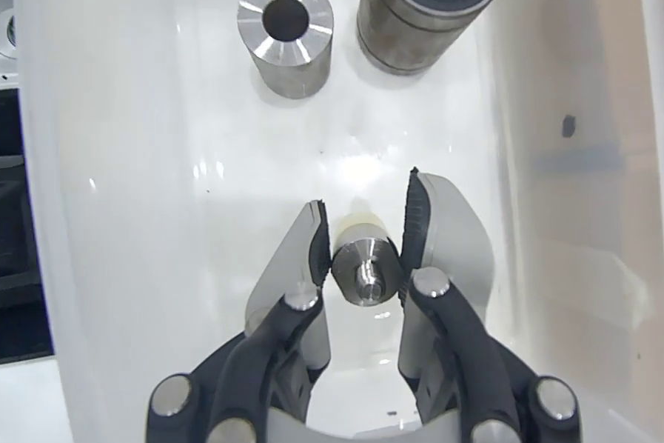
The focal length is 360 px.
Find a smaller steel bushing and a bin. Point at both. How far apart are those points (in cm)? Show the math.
Smaller steel bushing: at (289, 29), depth ≈ 14.5 cm
Bin: at (658, 121), depth ≈ 11.1 cm
Difference in the image plane ≈ 13.7 cm
Depth difference = 14.5 − 11.1 = 3.4 cm
Distance = √(difference in the image plane² + depth difference²) = √(13.7² + 3.4²) = 14.1 cm
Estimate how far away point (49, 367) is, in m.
0.39
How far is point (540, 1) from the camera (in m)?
0.16
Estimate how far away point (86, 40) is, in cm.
12.2
